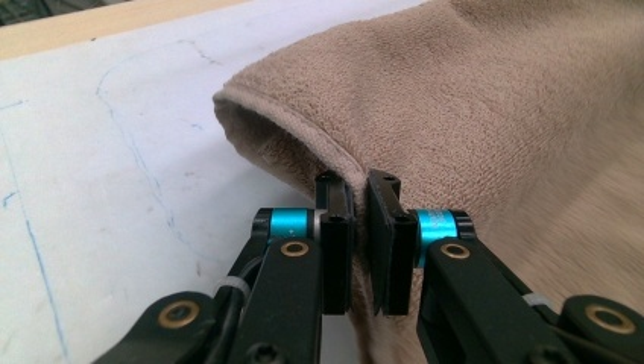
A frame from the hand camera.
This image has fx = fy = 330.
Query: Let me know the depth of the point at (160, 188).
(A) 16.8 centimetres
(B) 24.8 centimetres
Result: (A) 16.8 centimetres
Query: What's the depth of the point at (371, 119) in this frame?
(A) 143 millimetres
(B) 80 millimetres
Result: (A) 143 millimetres
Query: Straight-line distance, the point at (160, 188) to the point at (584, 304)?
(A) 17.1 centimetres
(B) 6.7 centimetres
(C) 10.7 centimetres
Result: (A) 17.1 centimetres
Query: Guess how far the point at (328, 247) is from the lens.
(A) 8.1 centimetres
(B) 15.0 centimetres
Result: (A) 8.1 centimetres
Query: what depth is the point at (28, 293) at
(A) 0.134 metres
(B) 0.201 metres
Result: (A) 0.134 metres
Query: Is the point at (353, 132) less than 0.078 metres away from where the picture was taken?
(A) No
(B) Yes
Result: (A) No
